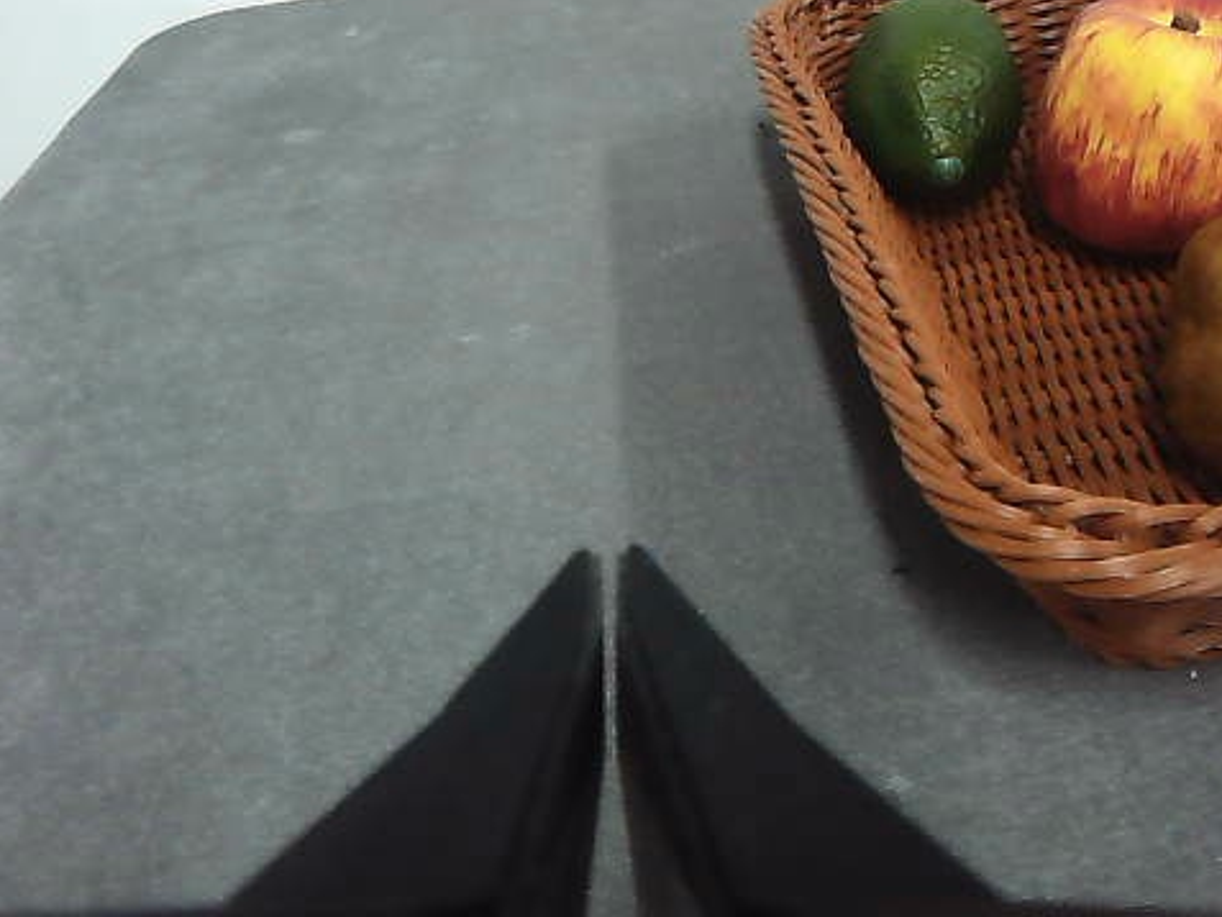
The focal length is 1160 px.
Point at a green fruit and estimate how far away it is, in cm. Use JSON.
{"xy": [931, 108], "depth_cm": 35.4}
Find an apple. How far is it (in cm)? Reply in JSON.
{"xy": [1174, 98], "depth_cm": 30.2}
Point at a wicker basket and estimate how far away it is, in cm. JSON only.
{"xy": [1010, 341], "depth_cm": 32.0}
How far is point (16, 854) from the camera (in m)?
0.239
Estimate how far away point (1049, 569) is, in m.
0.194
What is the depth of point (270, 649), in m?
0.276
